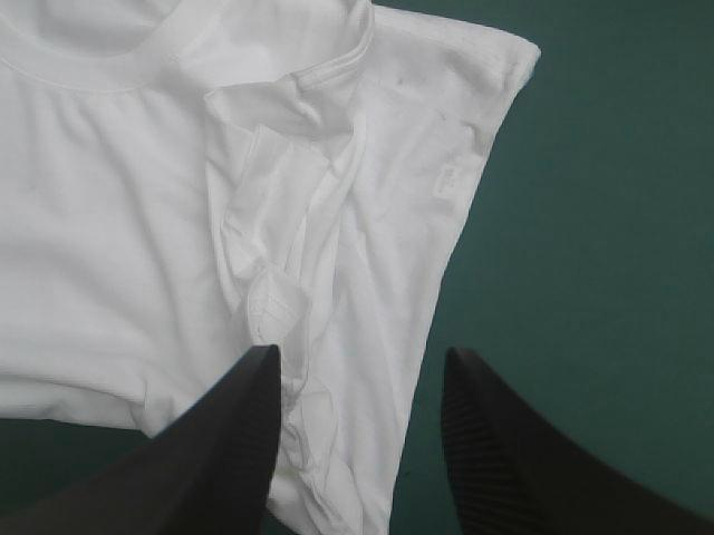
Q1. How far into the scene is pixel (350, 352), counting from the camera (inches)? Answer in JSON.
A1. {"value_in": 12.3}

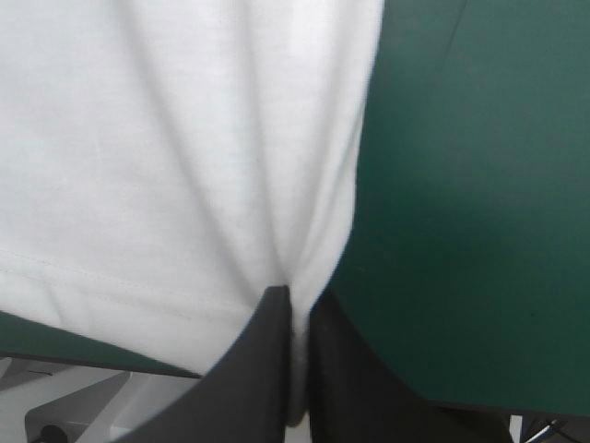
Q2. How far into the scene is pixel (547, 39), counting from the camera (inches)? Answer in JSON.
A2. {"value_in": 5.3}

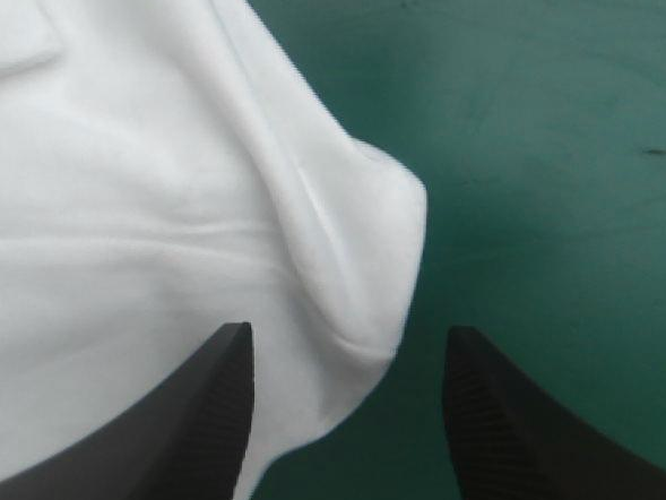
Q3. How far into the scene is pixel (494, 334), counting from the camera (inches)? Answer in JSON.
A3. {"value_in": 5.7}

